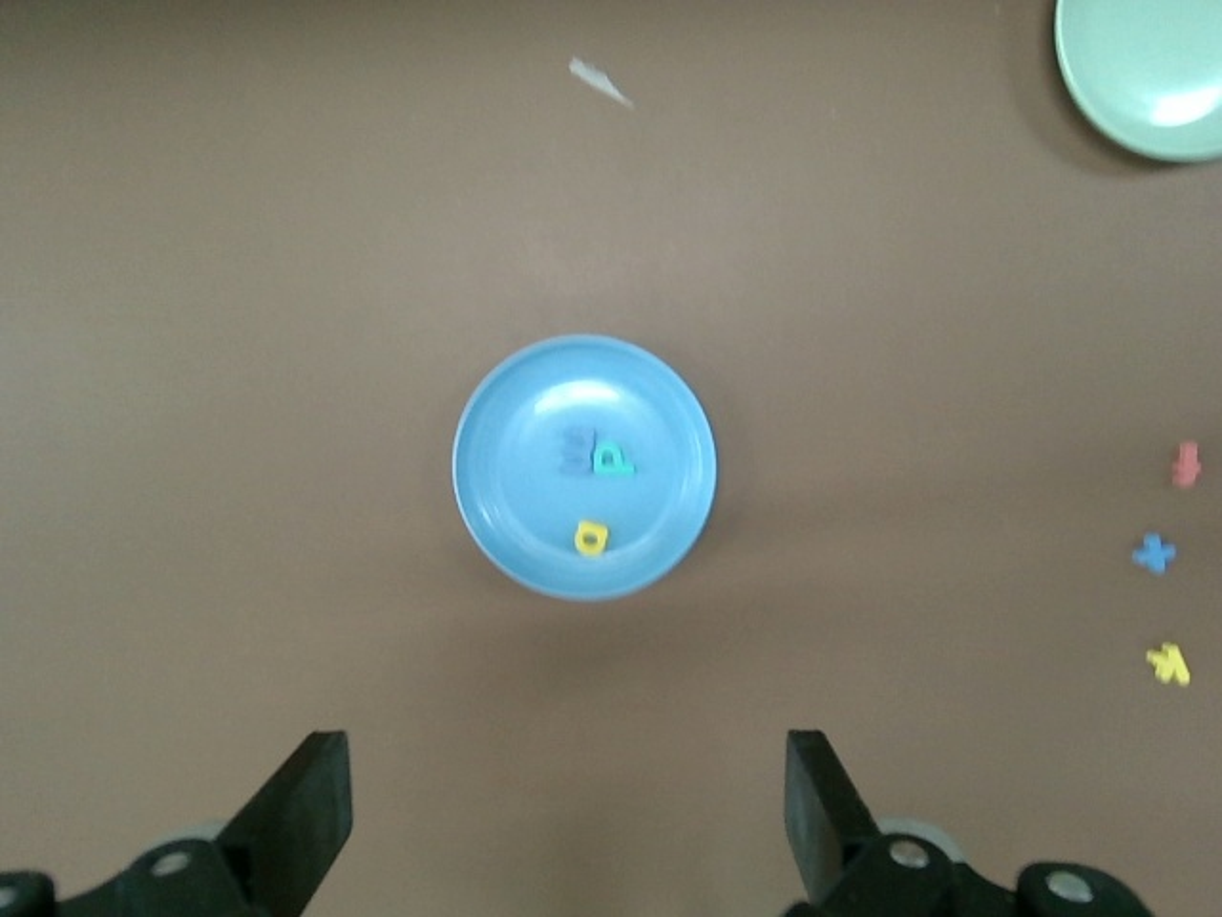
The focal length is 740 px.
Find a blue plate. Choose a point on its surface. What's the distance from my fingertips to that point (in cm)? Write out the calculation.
Where the fingertips would meet: pixel (570, 746), depth ≈ 16.4 cm
Blue plate: pixel (583, 440), depth ≈ 56.9 cm
Forward = object depth - fingertip depth = 56.9 - 16.4 = 40.5 cm
Right of the fingertips ≈ -1.5 cm
Down from the fingertips ≈ -8.3 cm
Total distance = sqrt(forward^2 + right^2 + down^2) = sqrt(40.5^2 + (-1.5)^2 + (-8.3)^2) = 41.4 cm
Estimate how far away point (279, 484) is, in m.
0.578
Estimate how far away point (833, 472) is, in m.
0.579
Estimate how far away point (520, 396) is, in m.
0.562
